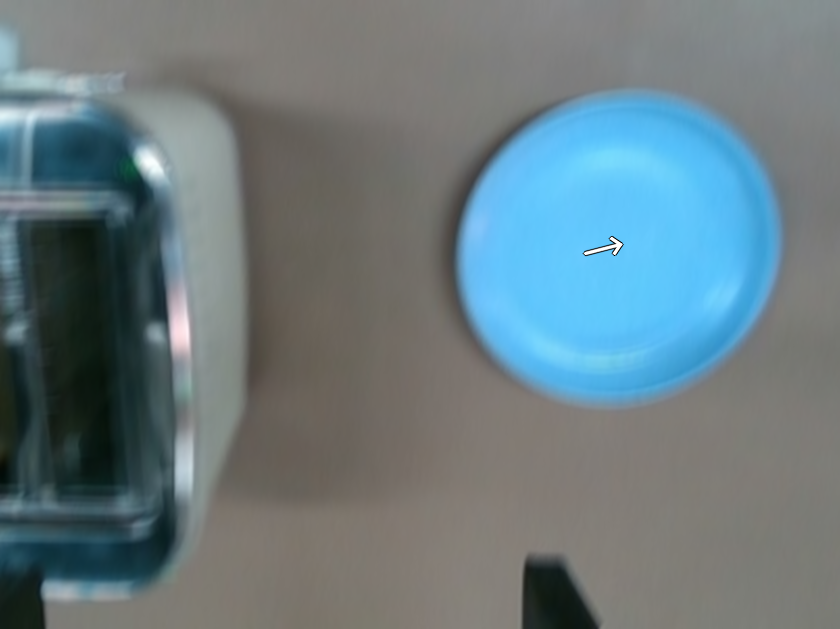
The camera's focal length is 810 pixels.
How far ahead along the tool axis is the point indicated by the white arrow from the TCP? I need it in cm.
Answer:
36.1 cm
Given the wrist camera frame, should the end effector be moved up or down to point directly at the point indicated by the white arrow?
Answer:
up
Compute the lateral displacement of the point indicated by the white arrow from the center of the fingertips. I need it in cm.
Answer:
right 19.0 cm
